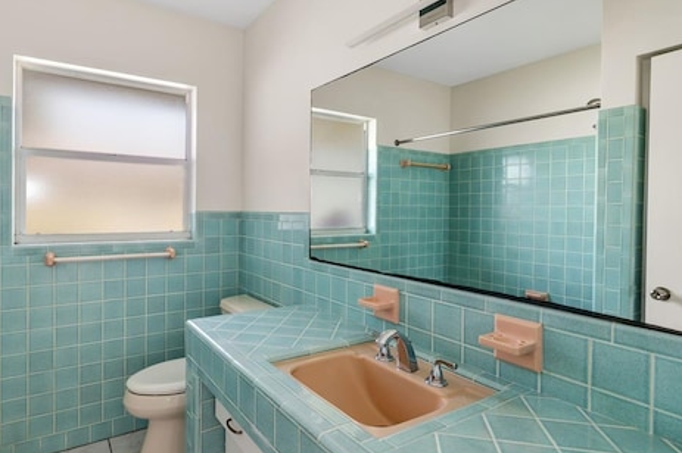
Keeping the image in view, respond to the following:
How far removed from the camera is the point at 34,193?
193cm

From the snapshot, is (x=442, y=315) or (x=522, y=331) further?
(x=442, y=315)

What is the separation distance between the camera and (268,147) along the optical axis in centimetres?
226

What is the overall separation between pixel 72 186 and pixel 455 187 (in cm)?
206

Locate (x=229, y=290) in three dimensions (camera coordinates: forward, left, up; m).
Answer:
(2.52, 0.77, -0.43)

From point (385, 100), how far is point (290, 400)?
114 centimetres

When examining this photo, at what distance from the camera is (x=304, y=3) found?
76.7 inches

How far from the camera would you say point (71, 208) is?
2.04m

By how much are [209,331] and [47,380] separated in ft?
4.20

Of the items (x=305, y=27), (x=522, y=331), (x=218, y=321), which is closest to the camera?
(x=522, y=331)

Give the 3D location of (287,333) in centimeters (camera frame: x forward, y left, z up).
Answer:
(145, 21, -41)

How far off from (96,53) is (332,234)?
5.54 ft

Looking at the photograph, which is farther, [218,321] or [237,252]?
[237,252]

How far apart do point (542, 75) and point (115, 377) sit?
8.18ft

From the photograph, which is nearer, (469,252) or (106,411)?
(469,252)

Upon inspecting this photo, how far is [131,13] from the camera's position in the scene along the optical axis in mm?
2104

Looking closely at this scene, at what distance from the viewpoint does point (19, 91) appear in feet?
6.08

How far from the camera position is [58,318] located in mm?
1940

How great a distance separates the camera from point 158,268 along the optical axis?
7.35 feet

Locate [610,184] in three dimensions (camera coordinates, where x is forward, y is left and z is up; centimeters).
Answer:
(95, -62, 10)

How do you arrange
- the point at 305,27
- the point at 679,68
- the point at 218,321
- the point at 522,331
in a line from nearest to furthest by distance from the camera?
the point at 679,68 < the point at 522,331 < the point at 218,321 < the point at 305,27

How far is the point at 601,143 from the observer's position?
97 cm

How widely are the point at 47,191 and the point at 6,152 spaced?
0.28 meters
